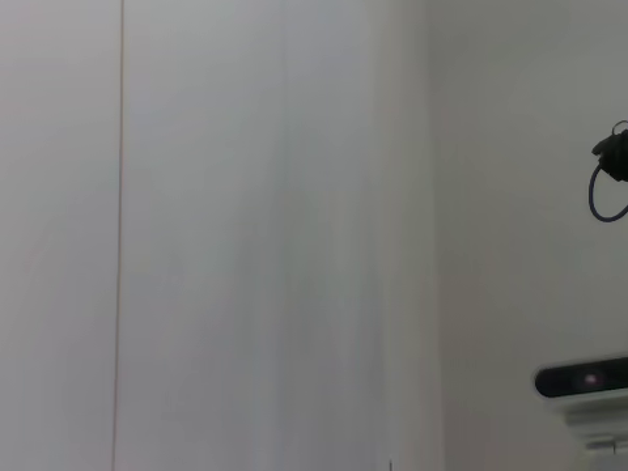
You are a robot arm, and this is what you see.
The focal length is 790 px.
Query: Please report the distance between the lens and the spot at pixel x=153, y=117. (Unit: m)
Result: approximately 0.78 m
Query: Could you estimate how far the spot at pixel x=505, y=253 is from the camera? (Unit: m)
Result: approximately 1.65 m
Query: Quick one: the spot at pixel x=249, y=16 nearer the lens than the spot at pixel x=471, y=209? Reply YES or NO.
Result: YES
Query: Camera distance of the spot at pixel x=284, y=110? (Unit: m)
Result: approximately 1.06 m
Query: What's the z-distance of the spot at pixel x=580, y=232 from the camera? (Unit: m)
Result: approximately 1.61 m
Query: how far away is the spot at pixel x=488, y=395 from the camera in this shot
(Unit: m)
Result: approximately 1.60 m
